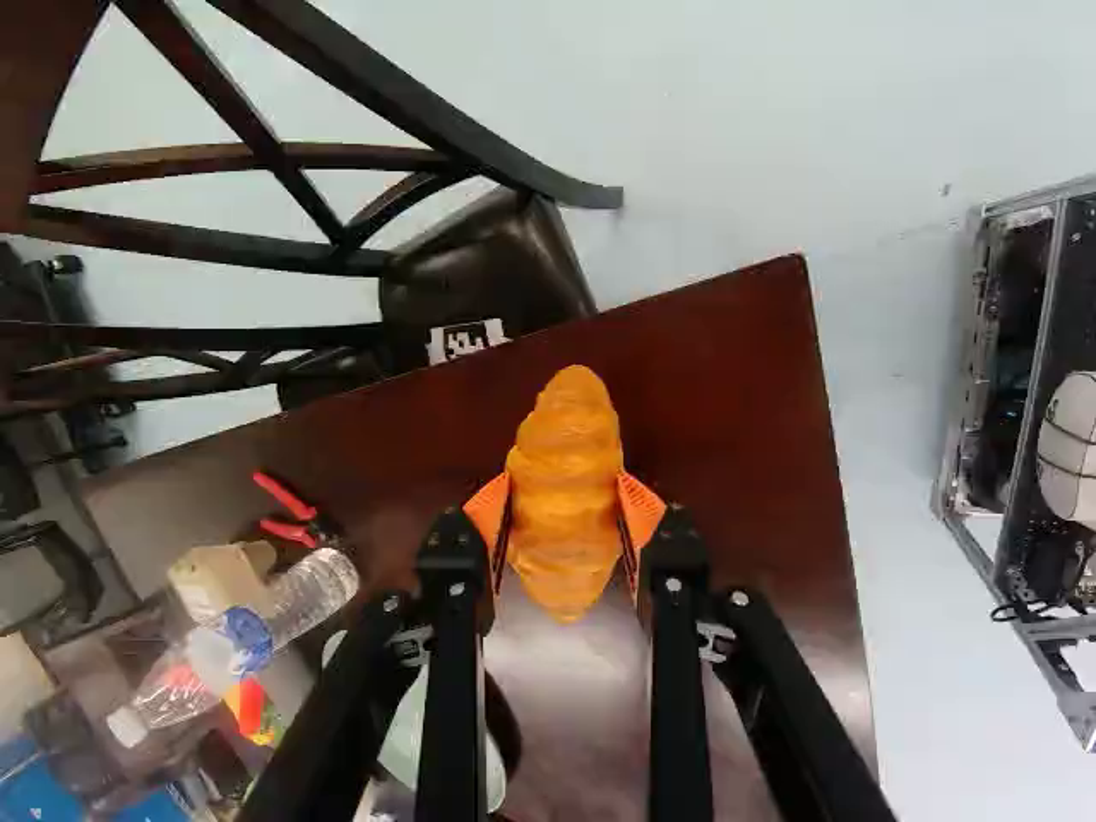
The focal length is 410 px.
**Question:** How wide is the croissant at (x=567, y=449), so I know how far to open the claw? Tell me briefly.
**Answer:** About 46 mm, judging by the image.

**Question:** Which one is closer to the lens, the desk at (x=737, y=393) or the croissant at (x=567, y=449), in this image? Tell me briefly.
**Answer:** Pretty sure it's the croissant.

